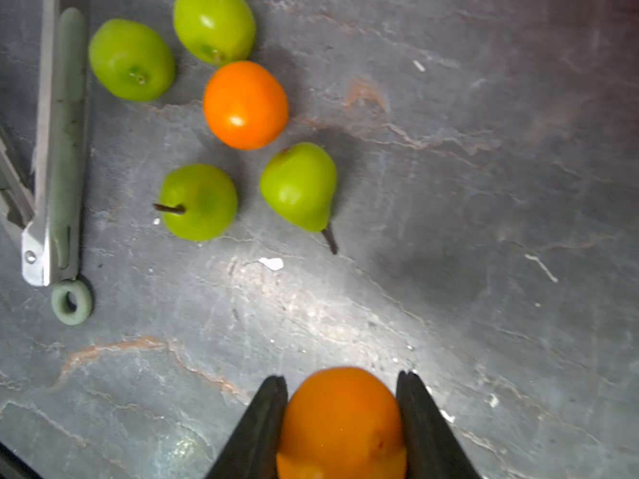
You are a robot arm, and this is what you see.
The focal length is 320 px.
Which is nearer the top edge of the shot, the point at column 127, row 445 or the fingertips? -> The fingertips.
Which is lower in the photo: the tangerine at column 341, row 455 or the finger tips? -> The tangerine at column 341, row 455.
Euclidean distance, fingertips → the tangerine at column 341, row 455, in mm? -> Approximately 24 mm.
